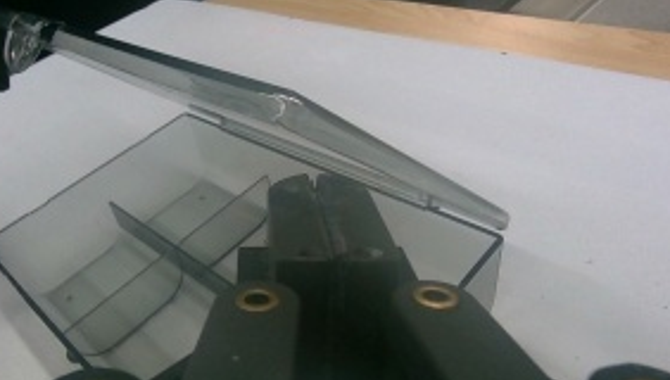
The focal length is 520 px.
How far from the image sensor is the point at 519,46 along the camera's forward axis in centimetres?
42.0

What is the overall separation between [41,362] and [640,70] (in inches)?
15.66

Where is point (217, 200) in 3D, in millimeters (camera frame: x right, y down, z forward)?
(-66, 6, 285)

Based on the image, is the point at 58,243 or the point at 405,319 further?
the point at 58,243

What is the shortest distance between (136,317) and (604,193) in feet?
0.732

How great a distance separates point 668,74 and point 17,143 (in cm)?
45.6

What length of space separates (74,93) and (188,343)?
1.002 feet

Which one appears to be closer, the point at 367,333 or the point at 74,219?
the point at 367,333

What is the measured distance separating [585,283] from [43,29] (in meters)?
0.231

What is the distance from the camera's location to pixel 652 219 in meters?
0.237

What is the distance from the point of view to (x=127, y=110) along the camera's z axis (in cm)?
38.8

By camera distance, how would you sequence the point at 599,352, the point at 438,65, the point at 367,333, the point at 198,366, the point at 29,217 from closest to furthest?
1. the point at 198,366
2. the point at 367,333
3. the point at 599,352
4. the point at 29,217
5. the point at 438,65

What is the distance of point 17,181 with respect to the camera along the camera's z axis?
330 mm

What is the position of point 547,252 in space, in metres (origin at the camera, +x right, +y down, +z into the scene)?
(0.090, 0.027, 0.230)

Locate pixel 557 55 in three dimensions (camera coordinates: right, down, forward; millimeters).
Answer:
(159, -97, 401)

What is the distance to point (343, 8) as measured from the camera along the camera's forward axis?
1.726 ft

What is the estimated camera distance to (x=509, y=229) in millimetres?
243

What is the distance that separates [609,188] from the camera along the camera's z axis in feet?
0.839

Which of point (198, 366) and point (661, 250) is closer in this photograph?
point (198, 366)

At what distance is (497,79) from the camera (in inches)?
13.56

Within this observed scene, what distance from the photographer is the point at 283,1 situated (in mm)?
569

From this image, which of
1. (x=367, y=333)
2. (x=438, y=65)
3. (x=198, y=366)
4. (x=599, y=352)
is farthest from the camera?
(x=438, y=65)

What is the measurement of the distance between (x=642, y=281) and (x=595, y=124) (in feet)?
0.359
